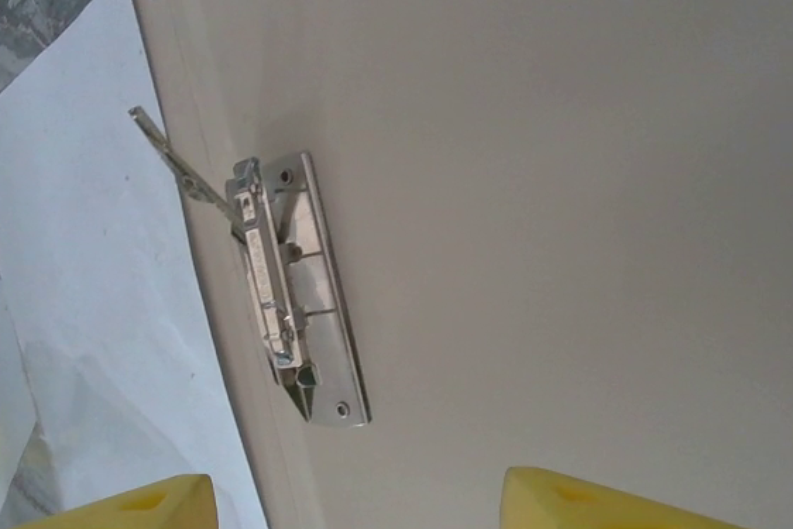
Operator: When the wrist drifts right in the image from above the file at (83, 230), is it going away from or toward the clip at (288, 289)?
[A] toward
[B] away from
Robot: A
Operator: Shifting the file at (83, 230) which way, left or right in the camera view, would widen the horizontal gap between it and the clip at (288, 289)?
[A] left
[B] right
Robot: A
Operator: To make the clip at (288, 289) as far from the camera as the file at (83, 230), which way would the clip at (288, 289) need to move, toward the camera or away from the camera?
[A] away from the camera
[B] toward the camera
Robot: A
